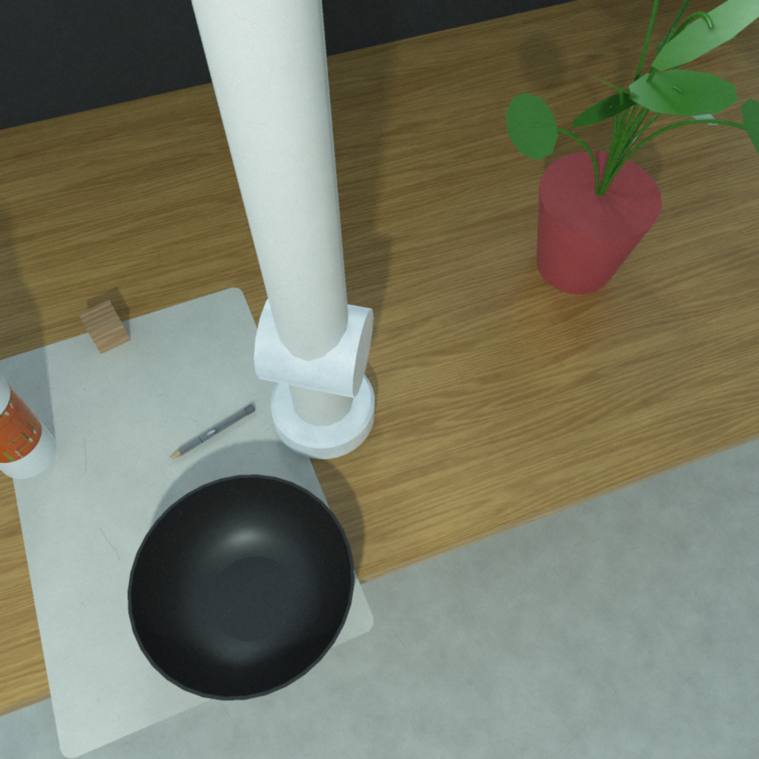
How far does the camera sit from pixel (215, 49)?
around 36.6 cm
Range to the pencil at (213, 431)?
around 77.9 cm
Checking: how far is the cube at (104, 326) from my camera right now?
around 81.2 cm
I wonder if pixel (386, 499) is further away from the camera than pixel (227, 673). Return a boolean.
true
Which is the more distant of pixel (332, 652) and pixel (534, 461)?
pixel (332, 652)
the camera and the bowl at (240, 587) more than 200 cm apart? Return a boolean.
false
Which of the two, pixel (121, 444) or pixel (260, 703), is further from the camera?
pixel (260, 703)
